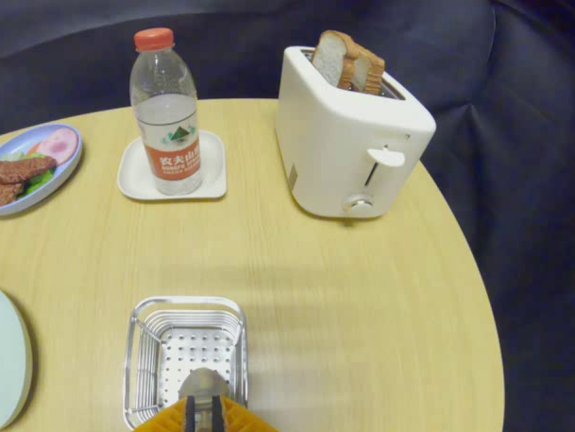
Prompt: Estimate depth: the white toaster at (x=346, y=146). Reply in plain English.
Response: It's roughly 260 millimeters from the lens.

Prompt: How big is the depth gap between the white square coaster at (x=139, y=179) and the wooden table at (x=351, y=320)? Reply in plain English.
Response: That's about 72 millimeters.

Prompt: Next, the distance between the spot at pixel (x=54, y=423) and the wooden table at (x=351, y=320). Reply in plain English.
Response: Just about 323 millimeters.

Prompt: If I'm looking through this camera, how far away is the spot at pixel (x=164, y=194)? Reply in plain English.
Response: Its depth is about 347 millimeters.

Prompt: So how far away from us is the spot at pixel (x=266, y=152) in this picture? Reply in plain English.
Response: It's about 429 millimeters away.

Prompt: camera to the spot at pixel (x=56, y=317) distance pls
Reply in plain English.
Response: That's 226 millimeters.

Prompt: Nearer to camera: the spot at pixel (x=54, y=423), or the spot at pixel (x=154, y=181)? Reply in plain English.
Response: The spot at pixel (x=54, y=423) sits closer.

